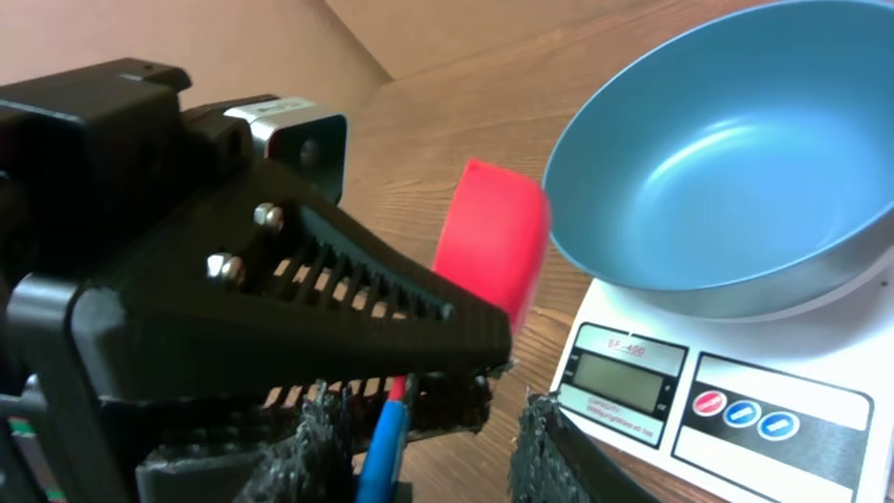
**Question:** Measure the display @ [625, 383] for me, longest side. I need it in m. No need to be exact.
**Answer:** 0.05

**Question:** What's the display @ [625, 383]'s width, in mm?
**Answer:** 20

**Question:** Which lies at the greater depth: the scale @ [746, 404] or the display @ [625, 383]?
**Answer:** display

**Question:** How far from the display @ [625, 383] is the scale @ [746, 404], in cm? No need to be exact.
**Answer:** 6

